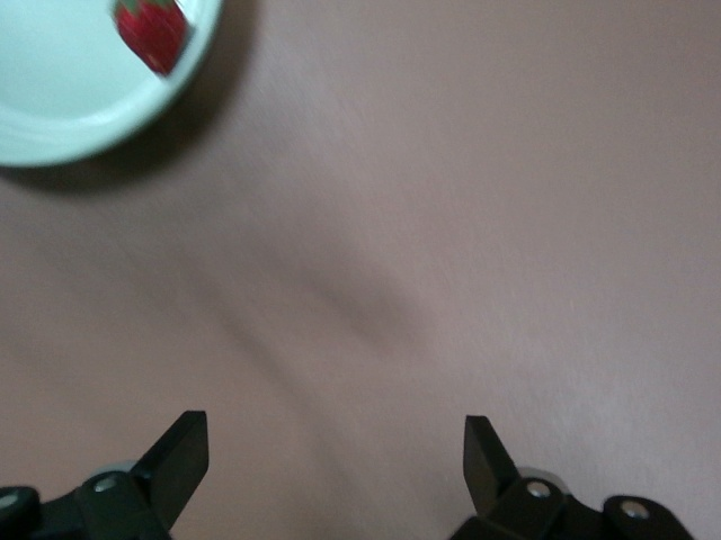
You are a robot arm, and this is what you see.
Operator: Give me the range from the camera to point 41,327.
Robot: ~9.1 in.
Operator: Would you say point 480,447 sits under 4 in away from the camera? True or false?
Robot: False.
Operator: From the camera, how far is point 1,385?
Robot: ~9.2 in.
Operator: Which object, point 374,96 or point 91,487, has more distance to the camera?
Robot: Point 374,96.
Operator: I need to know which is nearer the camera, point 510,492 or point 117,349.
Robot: Point 510,492.
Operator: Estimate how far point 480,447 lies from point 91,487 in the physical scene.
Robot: ~4.0 in.
